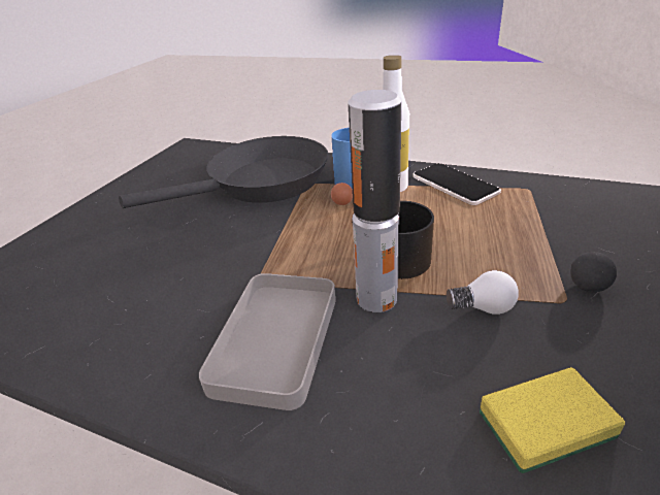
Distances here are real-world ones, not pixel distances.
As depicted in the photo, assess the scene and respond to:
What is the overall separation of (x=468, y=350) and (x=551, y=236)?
0.280m

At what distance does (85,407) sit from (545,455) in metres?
0.465

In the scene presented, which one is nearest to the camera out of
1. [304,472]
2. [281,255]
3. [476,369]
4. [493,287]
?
[304,472]

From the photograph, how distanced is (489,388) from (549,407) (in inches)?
2.53

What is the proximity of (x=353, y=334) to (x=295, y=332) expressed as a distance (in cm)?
7.1

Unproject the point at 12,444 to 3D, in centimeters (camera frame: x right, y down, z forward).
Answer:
(-97.2, 60.5, 138.9)

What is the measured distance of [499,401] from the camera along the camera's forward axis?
1.427ft

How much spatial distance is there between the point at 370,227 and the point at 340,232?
0.238m

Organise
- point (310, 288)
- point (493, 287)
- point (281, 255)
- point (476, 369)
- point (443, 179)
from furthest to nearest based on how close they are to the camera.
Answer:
point (443, 179) > point (281, 255) > point (310, 288) > point (493, 287) > point (476, 369)

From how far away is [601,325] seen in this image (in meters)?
0.538

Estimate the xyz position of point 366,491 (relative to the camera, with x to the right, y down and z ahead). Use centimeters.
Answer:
(3.2, 21.5, 40.0)

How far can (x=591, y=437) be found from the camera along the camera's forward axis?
40.3cm

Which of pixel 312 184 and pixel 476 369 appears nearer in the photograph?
pixel 476 369

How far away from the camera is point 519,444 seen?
1.306 ft

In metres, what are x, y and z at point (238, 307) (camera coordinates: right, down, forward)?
(-0.117, 0.077, 0.579)

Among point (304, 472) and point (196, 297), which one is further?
point (196, 297)

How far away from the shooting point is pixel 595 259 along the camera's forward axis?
0.560m

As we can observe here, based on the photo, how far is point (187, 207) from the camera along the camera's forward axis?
33.51 inches

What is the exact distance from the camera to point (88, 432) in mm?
1405

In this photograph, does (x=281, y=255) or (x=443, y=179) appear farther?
(x=443, y=179)

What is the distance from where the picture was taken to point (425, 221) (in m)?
0.651

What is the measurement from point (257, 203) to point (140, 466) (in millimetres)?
937

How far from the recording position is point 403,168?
815 mm
